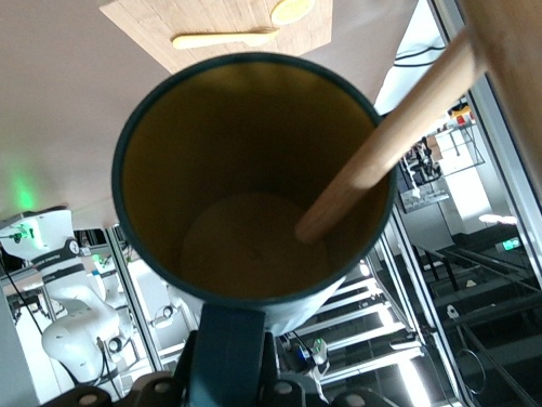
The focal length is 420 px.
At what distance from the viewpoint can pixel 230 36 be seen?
53.5 centimetres

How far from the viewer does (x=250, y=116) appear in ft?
0.525

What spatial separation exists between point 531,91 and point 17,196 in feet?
3.391

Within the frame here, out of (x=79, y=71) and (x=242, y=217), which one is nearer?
(x=242, y=217)

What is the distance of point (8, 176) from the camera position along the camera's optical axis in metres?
0.767

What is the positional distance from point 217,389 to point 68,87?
533 millimetres

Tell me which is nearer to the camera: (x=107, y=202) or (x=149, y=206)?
(x=149, y=206)

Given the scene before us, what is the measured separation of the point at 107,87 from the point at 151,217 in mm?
493

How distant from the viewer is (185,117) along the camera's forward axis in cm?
14.8

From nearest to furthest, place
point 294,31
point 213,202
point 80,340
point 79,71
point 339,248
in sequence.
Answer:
point 339,248, point 213,202, point 79,71, point 294,31, point 80,340

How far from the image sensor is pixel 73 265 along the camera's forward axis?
1.116m

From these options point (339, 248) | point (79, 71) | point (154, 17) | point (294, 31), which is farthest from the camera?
point (294, 31)

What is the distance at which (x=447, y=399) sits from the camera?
1643 millimetres

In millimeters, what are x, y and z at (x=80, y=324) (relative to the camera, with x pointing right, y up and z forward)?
(-499, -316, 1072)

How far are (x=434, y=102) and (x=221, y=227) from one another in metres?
0.125

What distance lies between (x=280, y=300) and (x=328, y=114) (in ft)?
0.225

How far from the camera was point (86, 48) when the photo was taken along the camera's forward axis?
18.48 inches

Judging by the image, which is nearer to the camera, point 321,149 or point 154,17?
point 321,149

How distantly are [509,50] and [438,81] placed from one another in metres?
0.017

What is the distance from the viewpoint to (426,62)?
109.4 cm

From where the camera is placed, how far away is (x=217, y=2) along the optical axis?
457 mm

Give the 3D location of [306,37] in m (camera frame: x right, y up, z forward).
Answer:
(0.054, 0.251, 0.640)

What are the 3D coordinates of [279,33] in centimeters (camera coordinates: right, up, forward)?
(1.2, 23.6, 58.5)
